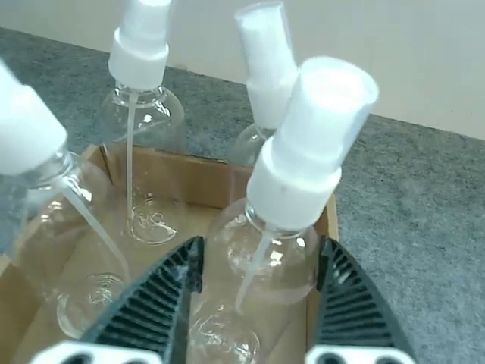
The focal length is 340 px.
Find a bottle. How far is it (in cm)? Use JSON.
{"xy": [142, 114], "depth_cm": 15.5}
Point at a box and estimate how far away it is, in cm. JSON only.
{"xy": [29, 329], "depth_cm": 16.6}
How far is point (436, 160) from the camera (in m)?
0.310
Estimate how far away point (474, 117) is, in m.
0.334
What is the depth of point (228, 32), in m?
0.342
